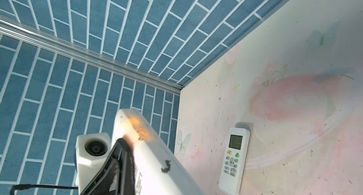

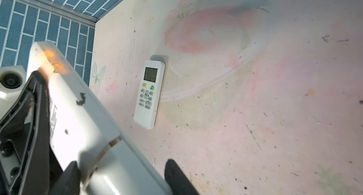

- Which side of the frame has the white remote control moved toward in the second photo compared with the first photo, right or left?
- left
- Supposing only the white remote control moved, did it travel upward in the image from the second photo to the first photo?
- no
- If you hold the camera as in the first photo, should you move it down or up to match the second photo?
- down
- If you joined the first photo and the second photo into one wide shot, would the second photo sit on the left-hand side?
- no
